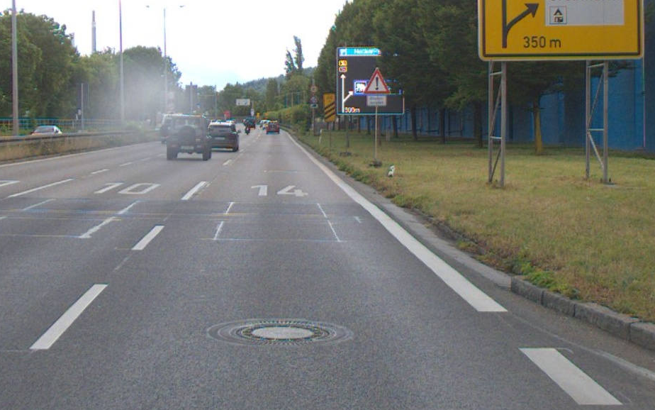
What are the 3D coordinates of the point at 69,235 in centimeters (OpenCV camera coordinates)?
(-337, 37, 1494)

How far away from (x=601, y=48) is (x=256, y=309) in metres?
14.9

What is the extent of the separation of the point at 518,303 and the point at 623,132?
42251mm

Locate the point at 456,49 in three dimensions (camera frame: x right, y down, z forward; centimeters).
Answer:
(484, -559, 4291)

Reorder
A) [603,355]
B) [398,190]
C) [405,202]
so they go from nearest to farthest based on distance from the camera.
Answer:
[603,355] → [405,202] → [398,190]

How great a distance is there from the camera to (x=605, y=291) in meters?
9.34

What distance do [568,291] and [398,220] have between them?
8199mm

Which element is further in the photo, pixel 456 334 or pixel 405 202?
pixel 405 202

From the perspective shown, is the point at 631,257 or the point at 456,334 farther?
the point at 631,257

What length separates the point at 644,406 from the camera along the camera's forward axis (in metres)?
6.46

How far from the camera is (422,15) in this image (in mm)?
45397

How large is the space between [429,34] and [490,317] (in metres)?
36.3

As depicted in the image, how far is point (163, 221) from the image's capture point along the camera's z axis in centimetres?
1709

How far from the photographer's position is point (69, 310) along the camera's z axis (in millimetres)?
9214

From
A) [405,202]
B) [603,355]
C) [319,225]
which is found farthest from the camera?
[405,202]

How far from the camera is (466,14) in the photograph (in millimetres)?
41816

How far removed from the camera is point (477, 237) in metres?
14.9

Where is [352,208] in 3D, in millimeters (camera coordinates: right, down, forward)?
(437, 64, 20216)

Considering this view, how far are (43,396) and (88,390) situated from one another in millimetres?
257

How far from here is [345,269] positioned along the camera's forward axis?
1199cm

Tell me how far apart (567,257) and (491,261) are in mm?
1752

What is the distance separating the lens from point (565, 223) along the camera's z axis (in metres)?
15.3
